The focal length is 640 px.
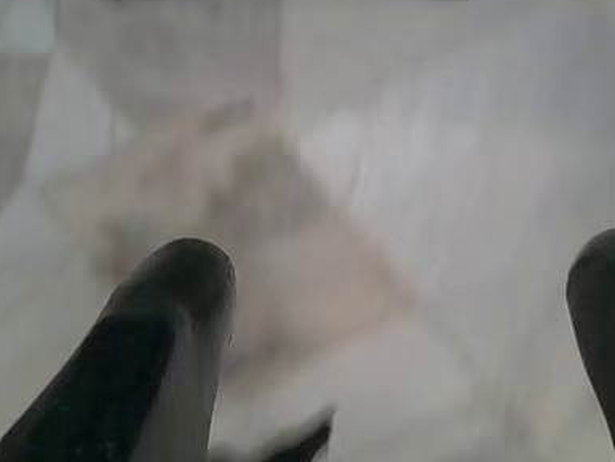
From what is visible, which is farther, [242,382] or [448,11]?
[242,382]

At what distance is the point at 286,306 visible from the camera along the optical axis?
708mm

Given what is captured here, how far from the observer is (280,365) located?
71.5 cm

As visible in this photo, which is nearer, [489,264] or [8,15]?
[489,264]

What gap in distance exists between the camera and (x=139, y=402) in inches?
2.47

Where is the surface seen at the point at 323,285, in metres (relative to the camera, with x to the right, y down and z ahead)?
(0.019, 0.059, 0.690)

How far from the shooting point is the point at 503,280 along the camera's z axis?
2.030 ft

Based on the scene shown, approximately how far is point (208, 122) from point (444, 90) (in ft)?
0.88

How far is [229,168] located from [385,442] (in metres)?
0.34

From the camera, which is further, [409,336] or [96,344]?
[409,336]

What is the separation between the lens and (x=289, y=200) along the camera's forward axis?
0.70 metres

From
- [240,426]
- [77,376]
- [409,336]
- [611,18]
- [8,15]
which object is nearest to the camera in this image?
[77,376]

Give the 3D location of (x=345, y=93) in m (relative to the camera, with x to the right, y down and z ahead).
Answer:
(0.041, -0.142, 0.669)

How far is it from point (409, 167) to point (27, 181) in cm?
51.4

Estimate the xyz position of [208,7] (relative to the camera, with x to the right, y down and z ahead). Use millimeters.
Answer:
(-109, -249, 725)

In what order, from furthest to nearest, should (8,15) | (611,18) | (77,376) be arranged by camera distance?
(8,15) > (611,18) > (77,376)

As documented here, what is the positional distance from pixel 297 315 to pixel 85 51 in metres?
0.42

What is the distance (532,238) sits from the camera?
1.990 ft

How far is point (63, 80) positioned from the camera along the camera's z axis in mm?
830

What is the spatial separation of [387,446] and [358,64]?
0.40 m

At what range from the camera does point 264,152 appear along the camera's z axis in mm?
707

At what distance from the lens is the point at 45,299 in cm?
86.1

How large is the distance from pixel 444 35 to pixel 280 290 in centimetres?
31.7
